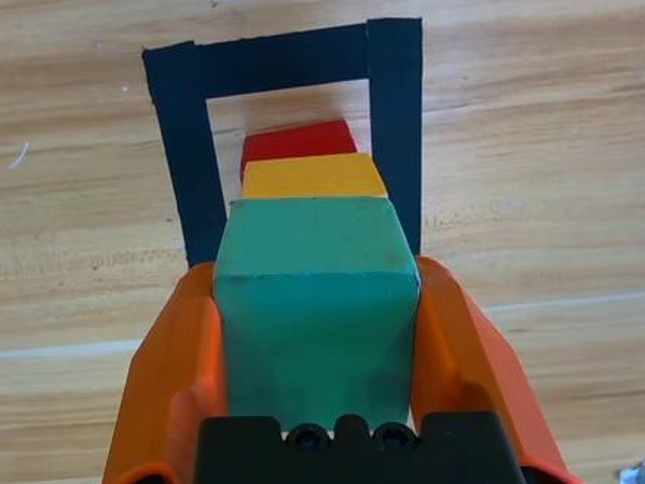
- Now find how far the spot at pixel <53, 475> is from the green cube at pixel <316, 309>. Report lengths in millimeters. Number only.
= 271
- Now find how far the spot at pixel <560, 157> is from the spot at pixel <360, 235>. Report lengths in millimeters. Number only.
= 147
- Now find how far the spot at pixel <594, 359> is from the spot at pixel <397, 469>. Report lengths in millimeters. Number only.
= 255
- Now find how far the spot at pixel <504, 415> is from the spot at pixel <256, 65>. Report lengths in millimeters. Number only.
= 163
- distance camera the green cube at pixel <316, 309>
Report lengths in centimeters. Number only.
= 11.7
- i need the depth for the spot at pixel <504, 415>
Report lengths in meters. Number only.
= 0.091
